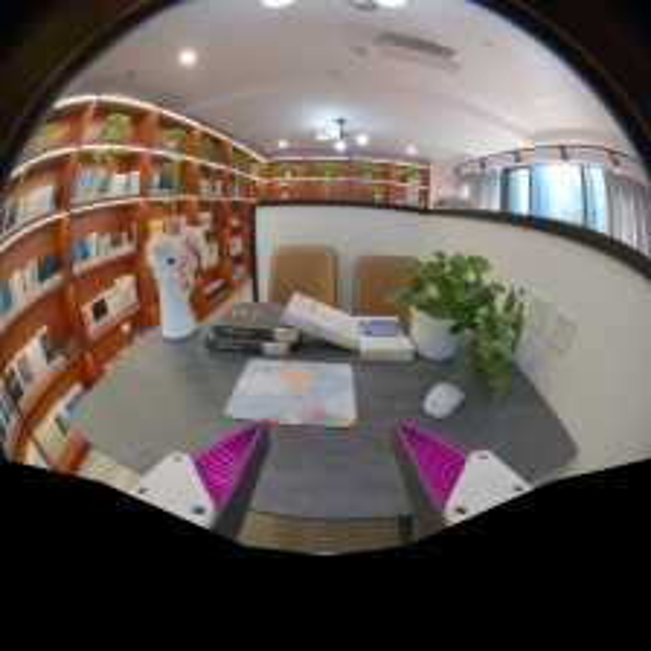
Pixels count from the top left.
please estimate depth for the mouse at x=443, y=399 17.5 in
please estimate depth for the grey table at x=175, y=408 17.3 in
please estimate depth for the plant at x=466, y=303 19.6 in
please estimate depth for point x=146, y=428 14.7 in
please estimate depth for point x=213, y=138 89.1 in
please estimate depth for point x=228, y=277 132.4 in
